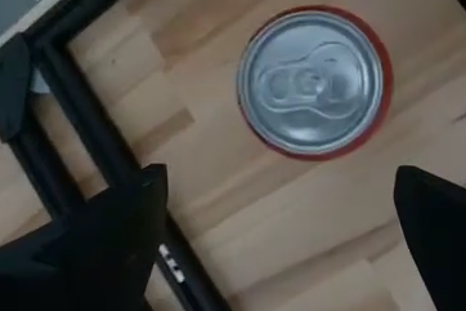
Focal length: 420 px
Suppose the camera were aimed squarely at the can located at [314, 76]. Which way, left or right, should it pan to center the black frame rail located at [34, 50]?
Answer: left
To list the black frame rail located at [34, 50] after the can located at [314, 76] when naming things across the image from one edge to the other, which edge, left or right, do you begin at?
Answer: right
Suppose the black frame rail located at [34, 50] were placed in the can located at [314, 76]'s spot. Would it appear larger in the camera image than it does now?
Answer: yes
